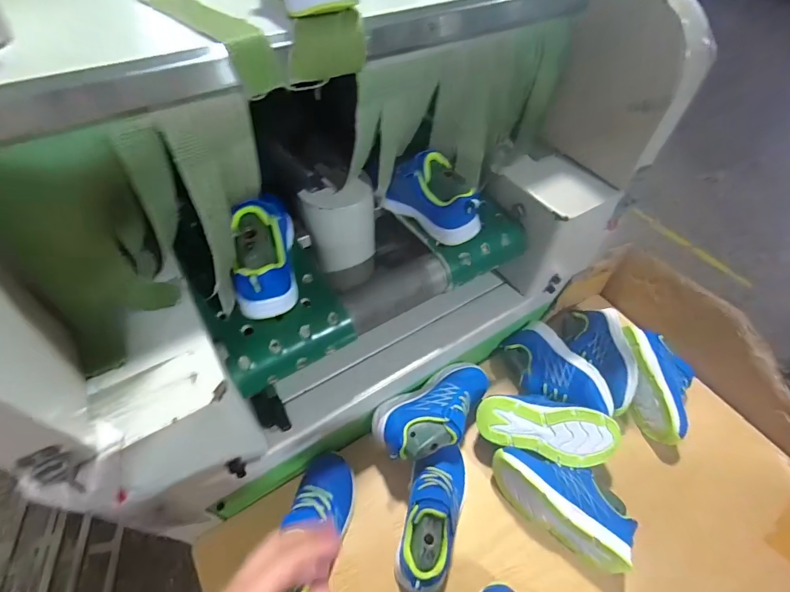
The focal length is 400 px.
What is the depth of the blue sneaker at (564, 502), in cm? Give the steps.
Edges: (494, 452), (632, 552)
Actual size across the line of sight ≈ 23.3 cm
Size in the image = √((632 - 494)² + (552 - 452)²) = 170 px
Distance from the camera = focal length · actual size / size in the image = 400 · 23.3 / 170 = 54.8 cm
